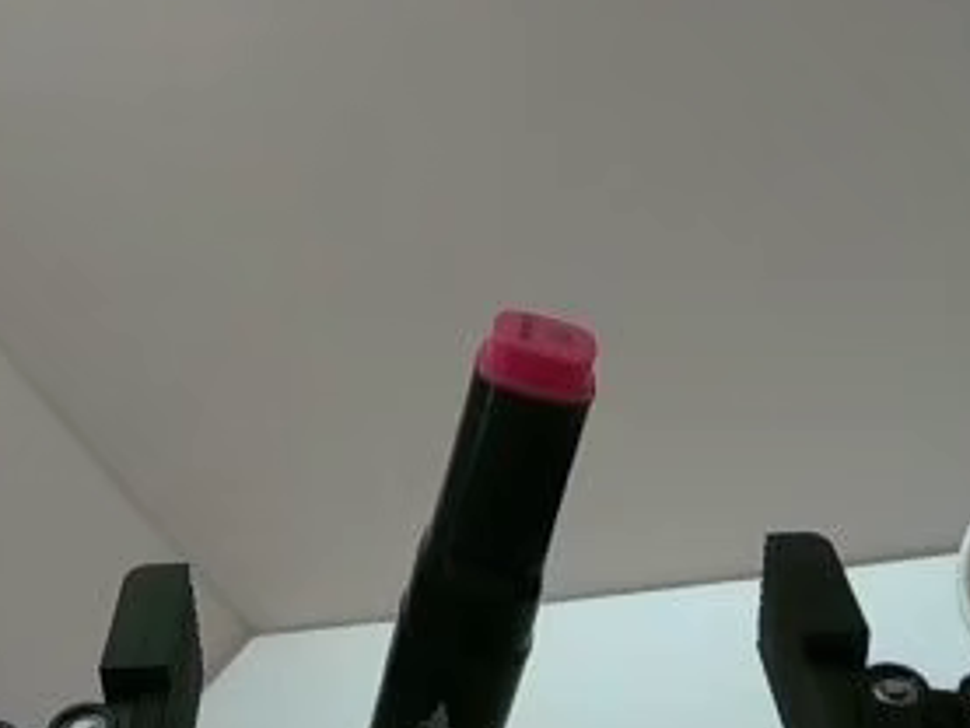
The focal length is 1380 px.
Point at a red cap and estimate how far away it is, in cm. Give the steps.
Pixel: (537, 355)
Edges: (485, 343), (594, 370)
Span in pixels = sqrt((594 - 485)^2 + (370 - 343)^2) = 112 px
Physical span ≈ 1.2 cm
Distance = focal length * physical span / span in pixels = 1380 * 1.2 / 112 = 14.8 cm
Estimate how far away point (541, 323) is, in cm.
15.9
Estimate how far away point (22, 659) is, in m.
0.807
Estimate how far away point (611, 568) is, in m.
0.616
